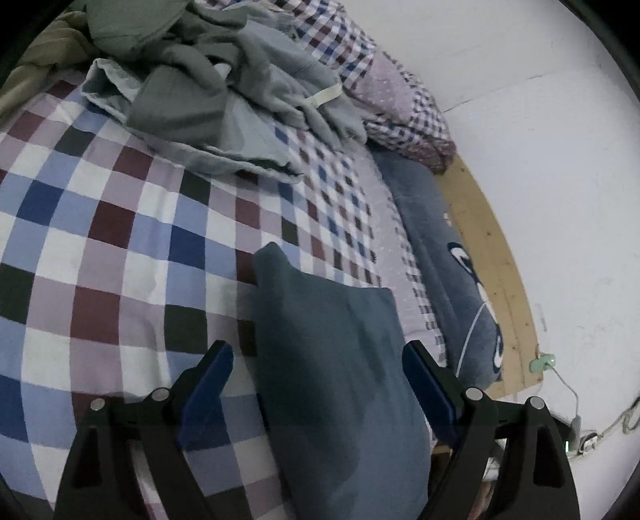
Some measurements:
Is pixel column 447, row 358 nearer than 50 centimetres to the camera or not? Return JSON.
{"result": false}
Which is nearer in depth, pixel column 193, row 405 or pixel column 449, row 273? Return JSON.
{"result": "pixel column 193, row 405"}
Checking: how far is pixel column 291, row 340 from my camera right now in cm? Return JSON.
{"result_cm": 12.9}
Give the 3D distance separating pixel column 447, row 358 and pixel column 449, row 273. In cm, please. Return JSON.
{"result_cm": 26.0}
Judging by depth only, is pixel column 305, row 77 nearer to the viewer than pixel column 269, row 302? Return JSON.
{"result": false}
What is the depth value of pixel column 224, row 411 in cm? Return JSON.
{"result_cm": 10.4}
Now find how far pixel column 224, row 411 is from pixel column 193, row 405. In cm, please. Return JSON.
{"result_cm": 4.2}
